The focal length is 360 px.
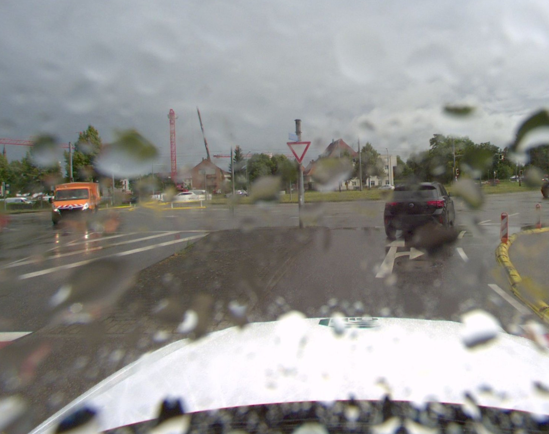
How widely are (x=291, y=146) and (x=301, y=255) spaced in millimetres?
5110

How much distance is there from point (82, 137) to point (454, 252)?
78848mm

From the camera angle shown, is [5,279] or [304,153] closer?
[5,279]

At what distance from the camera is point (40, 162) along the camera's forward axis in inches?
3039

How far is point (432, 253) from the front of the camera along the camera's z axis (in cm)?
885

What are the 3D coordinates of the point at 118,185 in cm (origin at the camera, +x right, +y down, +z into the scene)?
(-2957, -645, 7787)

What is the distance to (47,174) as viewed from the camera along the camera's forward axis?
81080 mm

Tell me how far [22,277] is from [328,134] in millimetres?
8438

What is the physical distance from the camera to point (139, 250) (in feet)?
36.6

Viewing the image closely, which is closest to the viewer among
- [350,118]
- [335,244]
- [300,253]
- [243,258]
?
[243,258]

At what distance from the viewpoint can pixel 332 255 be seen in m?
7.89

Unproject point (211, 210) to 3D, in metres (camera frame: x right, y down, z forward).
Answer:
(-4.38, -0.56, 28.20)

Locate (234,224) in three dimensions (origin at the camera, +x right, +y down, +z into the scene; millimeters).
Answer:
(-1305, 247, 13400)

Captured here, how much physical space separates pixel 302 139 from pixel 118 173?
231 ft

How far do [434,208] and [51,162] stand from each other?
83463 mm

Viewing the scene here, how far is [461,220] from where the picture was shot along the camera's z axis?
26.8 ft

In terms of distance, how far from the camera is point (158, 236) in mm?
14496

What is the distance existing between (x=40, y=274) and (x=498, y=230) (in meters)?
10.1

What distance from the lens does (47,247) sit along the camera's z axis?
976 inches

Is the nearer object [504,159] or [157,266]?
[157,266]

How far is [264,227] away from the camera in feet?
43.9

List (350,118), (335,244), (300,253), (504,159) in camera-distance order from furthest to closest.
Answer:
(504,159)
(350,118)
(335,244)
(300,253)

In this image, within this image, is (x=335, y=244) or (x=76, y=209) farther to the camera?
(x=76, y=209)
